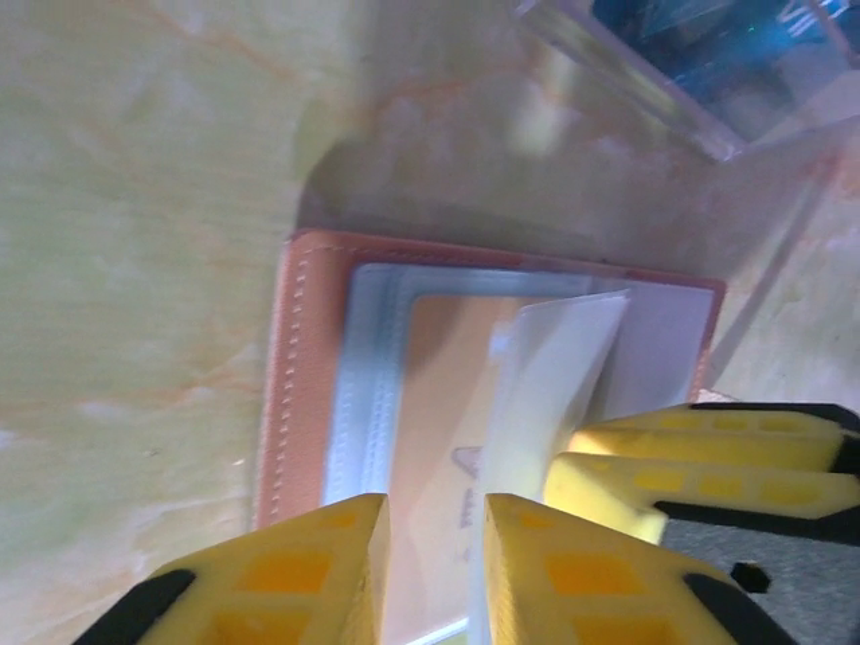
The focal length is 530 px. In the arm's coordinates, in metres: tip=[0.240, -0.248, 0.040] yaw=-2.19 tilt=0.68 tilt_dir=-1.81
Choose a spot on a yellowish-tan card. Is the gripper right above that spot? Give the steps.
Yellowish-tan card: pixel (437, 390)
Where the gripper would land: (384, 446)
Error right in the image ≈ 0.013 m
Error up in the image ≈ 0.011 m
Image right, in the arm's axes = (cos(yaw), sin(yaw)) = (cos(-2.19), sin(-2.19)) = (-0.580, -0.814)
Image up, in the arm's axes = (-sin(yaw), cos(yaw)) = (0.814, -0.580)
Move = error right × image right + error up × image up = 0.013 × (-0.580, -0.814) + 0.011 × (0.814, -0.580) = (0.001, -0.017) m
Target = tip + move = (0.240, -0.248) + (0.001, -0.017) = (0.241, -0.265) m
Distance to move = √(0.001² + (-0.017)²) = 0.017 m
Lined up (within 0.02 m)? 0.017 < 0.02, so yes
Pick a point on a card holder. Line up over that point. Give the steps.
Card holder: pixel (285, 390)
Where the gripper would land: (384, 446)
Error right in the image ≈ -0.017 m
Error up in the image ≈ 0.016 m
Image right, in the arm's axes = (cos(yaw), sin(yaw)) = (cos(-2.19), sin(-2.19)) = (-0.580, -0.814)
Image up, in the arm's axes = (-sin(yaw), cos(yaw)) = (0.814, -0.580)
Move = error right × image right + error up × image up = -0.017 × (-0.580, -0.814) + 0.016 × (0.814, -0.580) = (0.023, 0.005) m
Target = tip + move = (0.240, -0.248) + (0.023, 0.005) = (0.263, -0.243) m
Distance to move = √(0.023² + 0.005²) = 0.024 m
Lined up before moving (within 0.02 m)? 0.024 ≥ 0.02, so no
